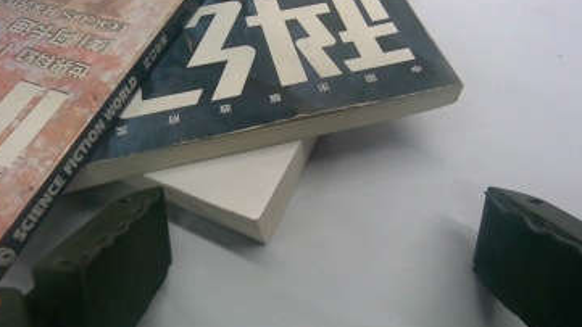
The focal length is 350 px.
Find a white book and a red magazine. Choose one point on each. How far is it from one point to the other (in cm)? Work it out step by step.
White book: pixel (232, 190), depth ≈ 8.8 cm
Red magazine: pixel (23, 103), depth ≈ 8.3 cm
Difference in the image plane ≈ 5.3 cm
Depth difference = 8.8 − 8.3 = 0.5 cm
Total distance = √(difference in the image plane² + depth difference²) = √(5.3² + 0.5²) = 5.3 cm
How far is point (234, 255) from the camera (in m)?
0.099
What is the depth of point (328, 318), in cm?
9.1
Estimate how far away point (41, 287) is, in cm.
5.4
